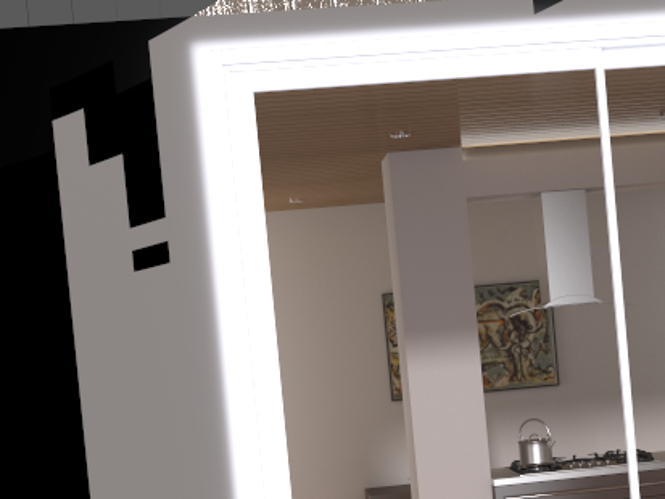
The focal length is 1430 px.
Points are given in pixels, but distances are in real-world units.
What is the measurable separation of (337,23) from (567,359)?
6.81 metres

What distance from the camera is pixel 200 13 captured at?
13.9ft

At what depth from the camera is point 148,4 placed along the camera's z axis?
4216 mm

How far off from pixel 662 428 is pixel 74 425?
7.35 metres

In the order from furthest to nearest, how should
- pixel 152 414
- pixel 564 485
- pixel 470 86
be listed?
pixel 564 485 → pixel 470 86 → pixel 152 414

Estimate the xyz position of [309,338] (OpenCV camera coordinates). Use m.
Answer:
(-0.17, 0.66, 10.56)

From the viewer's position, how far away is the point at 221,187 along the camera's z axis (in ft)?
13.8

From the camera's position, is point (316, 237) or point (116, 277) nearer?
point (116, 277)

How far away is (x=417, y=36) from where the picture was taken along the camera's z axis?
4.25 m

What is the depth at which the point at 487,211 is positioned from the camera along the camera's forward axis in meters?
10.7

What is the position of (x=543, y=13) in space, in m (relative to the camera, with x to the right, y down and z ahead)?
(0.63, -0.69, 4.28)

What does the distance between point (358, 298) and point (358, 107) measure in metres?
4.60

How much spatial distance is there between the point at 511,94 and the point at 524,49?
5.92 ft

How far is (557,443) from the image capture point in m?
10.6

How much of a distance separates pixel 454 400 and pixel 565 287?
2.89 ft

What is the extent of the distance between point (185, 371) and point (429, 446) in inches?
144

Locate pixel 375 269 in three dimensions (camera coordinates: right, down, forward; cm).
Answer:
(32, 15, 1062)

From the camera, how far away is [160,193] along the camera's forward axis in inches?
165

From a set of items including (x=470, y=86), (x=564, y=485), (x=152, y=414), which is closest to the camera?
(x=152, y=414)

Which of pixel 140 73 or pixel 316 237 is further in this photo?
pixel 316 237

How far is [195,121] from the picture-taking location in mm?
4200

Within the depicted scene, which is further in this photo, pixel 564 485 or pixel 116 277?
pixel 564 485

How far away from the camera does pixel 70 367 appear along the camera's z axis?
413 centimetres
